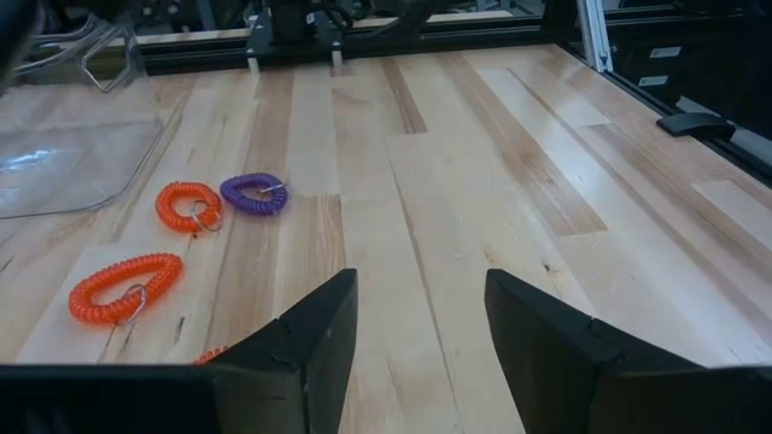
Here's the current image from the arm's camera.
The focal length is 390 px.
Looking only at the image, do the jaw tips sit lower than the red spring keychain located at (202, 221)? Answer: yes
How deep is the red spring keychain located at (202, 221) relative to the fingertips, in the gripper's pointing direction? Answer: 160 mm
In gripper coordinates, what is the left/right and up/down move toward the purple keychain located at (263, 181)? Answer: 109 mm left, 20 mm down
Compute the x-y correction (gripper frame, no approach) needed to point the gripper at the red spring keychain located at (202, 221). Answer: 142 mm left, 38 mm down
